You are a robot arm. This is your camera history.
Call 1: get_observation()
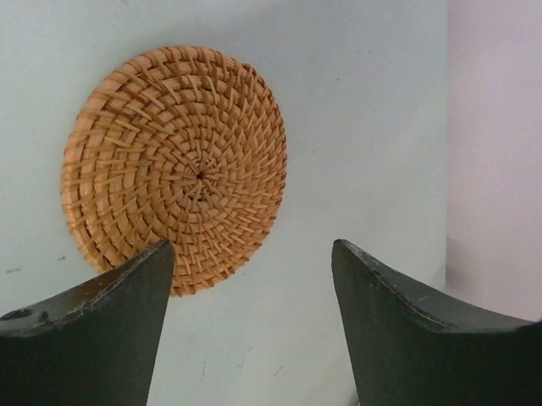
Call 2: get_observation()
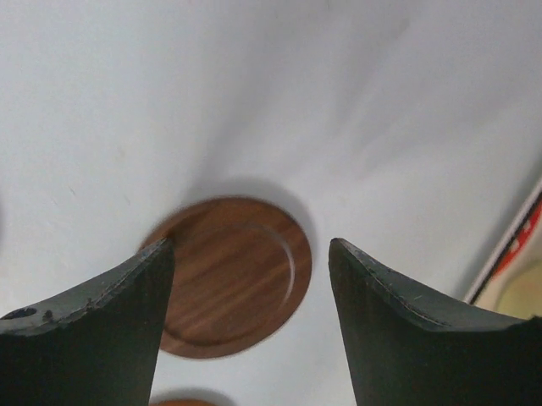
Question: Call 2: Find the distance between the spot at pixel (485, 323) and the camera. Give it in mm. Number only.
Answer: 64

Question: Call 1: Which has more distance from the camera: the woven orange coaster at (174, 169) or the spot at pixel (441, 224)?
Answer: spot at pixel (441, 224)

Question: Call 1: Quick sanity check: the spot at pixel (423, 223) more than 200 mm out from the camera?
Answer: Yep.

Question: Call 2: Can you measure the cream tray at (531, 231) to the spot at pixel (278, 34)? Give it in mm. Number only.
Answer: 218

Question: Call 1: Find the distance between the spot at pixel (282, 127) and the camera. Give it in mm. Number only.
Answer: 182

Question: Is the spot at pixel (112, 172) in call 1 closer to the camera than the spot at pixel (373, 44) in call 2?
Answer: Yep.

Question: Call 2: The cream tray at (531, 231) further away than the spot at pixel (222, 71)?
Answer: Yep.

